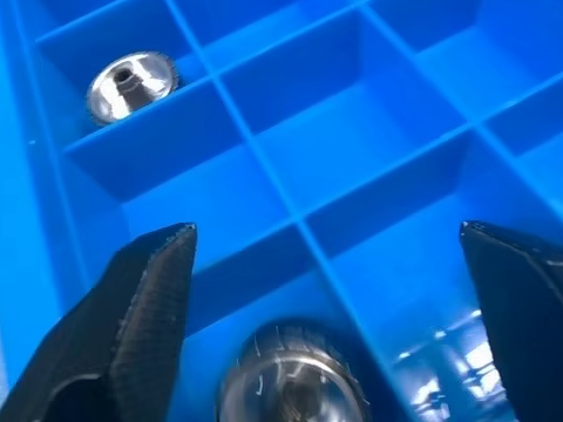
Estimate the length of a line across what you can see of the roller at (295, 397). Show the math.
Actual span ≈ 3.3 cm
Edge pixels: (217, 397), (365, 397)
Span in pixels = 365 - 217 = 148 px
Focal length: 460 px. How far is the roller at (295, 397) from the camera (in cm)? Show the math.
Depth = focal length × actual span / span in pixels = 460 × 3.3 / 148 = 10.3 cm
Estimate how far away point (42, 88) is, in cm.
15.0
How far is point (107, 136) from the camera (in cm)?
13.9
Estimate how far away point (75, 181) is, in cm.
13.6
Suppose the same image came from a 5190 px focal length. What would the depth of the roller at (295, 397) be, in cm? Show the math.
Depth = focal length × actual span / span in pixels = 5190 × 3.3 / 148 = 115.7 cm
